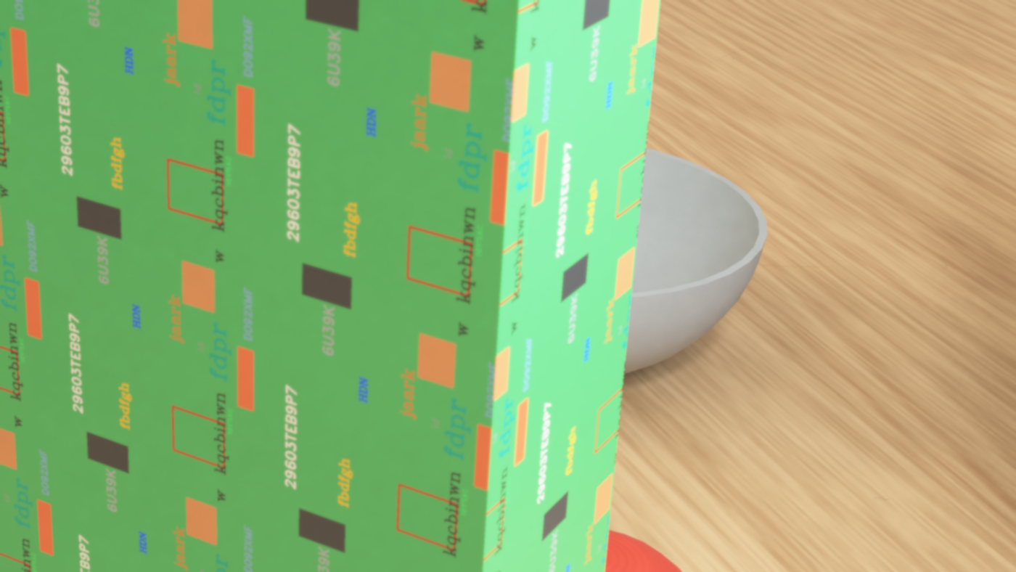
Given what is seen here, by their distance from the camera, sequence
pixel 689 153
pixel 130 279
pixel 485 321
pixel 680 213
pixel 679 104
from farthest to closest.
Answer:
pixel 679 104, pixel 689 153, pixel 680 213, pixel 130 279, pixel 485 321

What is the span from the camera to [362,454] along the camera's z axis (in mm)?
338

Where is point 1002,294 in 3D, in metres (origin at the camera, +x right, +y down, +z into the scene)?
(0.207, 0.003, 0.783)

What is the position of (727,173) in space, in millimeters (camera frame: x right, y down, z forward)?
(104, -54, 890)

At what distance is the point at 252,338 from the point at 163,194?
0.031m

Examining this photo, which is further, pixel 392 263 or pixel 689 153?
pixel 689 153

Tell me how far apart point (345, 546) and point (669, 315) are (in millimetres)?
311

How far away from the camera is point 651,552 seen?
47.7cm

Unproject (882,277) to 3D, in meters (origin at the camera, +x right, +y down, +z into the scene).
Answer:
(0.158, -0.004, 0.791)

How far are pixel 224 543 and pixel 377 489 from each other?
42mm

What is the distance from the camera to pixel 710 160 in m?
0.903

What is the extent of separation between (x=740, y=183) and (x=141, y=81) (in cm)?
57.5

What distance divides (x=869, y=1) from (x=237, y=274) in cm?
89.2

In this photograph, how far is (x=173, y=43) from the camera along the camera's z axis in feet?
1.065

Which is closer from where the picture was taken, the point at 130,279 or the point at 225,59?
the point at 225,59

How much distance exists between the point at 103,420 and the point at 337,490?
55 millimetres

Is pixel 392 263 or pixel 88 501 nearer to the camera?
pixel 392 263

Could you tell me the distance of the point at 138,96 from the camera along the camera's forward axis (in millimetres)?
333

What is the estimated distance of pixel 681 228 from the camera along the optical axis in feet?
2.456

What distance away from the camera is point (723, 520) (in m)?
0.610

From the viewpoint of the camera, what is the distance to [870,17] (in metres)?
1.136

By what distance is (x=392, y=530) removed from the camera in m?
0.341

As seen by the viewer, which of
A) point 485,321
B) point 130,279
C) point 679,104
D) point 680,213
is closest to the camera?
point 485,321
